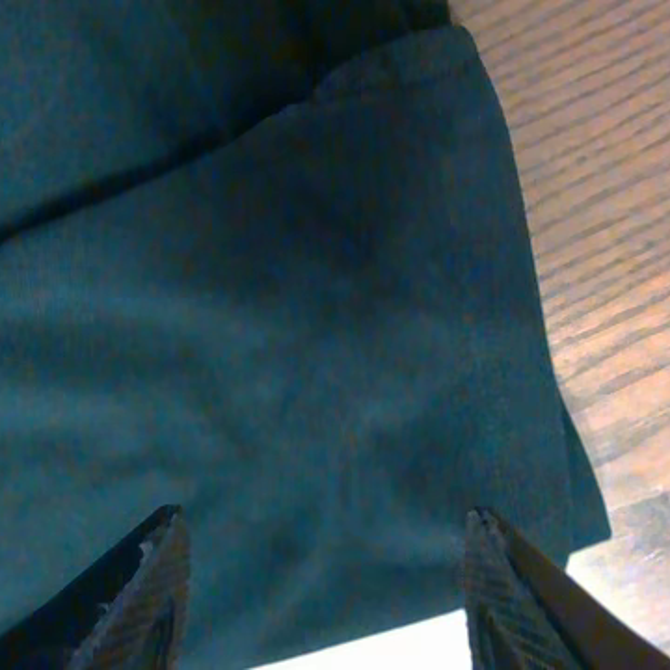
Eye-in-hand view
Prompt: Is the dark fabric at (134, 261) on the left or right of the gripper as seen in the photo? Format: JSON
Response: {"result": "left"}

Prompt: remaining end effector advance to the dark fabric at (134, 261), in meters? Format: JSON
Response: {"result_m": 0.073}

